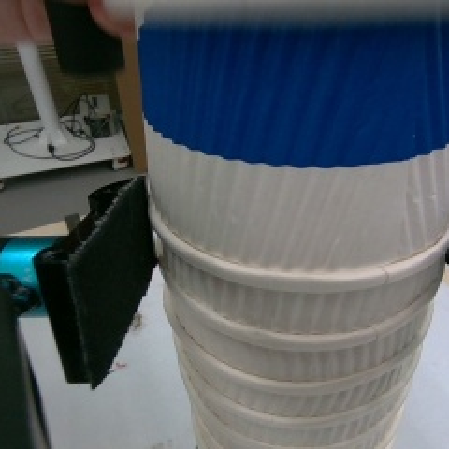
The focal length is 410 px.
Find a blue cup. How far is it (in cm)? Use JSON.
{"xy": [307, 92], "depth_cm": 6.1}
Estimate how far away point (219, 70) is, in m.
0.06
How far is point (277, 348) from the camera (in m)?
0.08
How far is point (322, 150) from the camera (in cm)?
6.5
